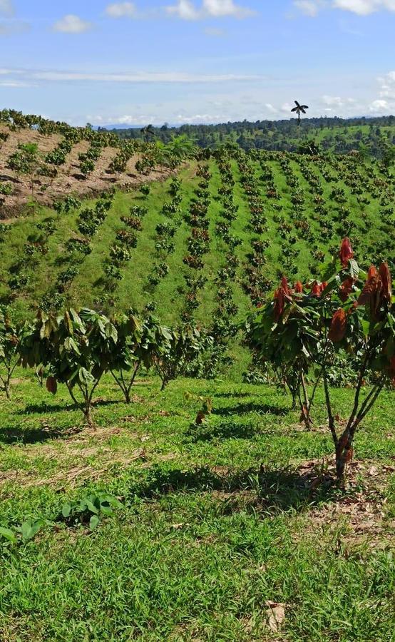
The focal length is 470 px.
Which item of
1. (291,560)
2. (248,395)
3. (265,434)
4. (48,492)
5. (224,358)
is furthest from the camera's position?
(224,358)

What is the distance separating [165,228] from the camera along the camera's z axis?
35.0 meters

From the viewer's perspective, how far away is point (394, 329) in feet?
17.4

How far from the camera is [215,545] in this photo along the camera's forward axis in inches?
199

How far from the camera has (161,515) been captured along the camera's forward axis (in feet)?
19.1

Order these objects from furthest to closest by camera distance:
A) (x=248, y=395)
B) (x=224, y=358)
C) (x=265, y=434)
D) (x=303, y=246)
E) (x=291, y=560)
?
1. (x=303, y=246)
2. (x=224, y=358)
3. (x=248, y=395)
4. (x=265, y=434)
5. (x=291, y=560)

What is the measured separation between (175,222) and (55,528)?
1273 inches

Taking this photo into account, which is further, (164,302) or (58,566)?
(164,302)

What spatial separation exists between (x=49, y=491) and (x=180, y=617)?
3609mm

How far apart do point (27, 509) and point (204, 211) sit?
34852 mm

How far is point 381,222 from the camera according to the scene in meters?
46.0

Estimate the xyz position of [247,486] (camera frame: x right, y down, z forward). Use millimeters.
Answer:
(711, 2334, 6586)

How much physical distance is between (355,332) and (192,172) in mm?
41053

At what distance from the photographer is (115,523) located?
5691mm

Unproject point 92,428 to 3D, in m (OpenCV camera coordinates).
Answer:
(-2.53, 2.58, 11.20)

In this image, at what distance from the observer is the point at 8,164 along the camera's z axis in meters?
33.7

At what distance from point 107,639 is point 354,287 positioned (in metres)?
4.83

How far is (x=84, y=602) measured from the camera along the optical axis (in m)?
4.13

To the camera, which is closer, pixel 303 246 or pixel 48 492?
pixel 48 492

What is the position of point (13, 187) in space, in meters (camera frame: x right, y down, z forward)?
(-12.48, -9.04, 31.66)

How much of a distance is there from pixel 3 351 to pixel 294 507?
42.3 feet

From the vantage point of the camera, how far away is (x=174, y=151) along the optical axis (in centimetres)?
4731
